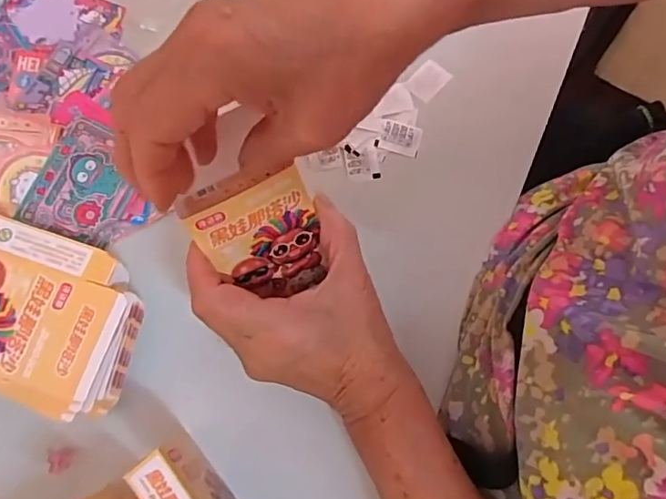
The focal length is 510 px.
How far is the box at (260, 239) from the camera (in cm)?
29.5
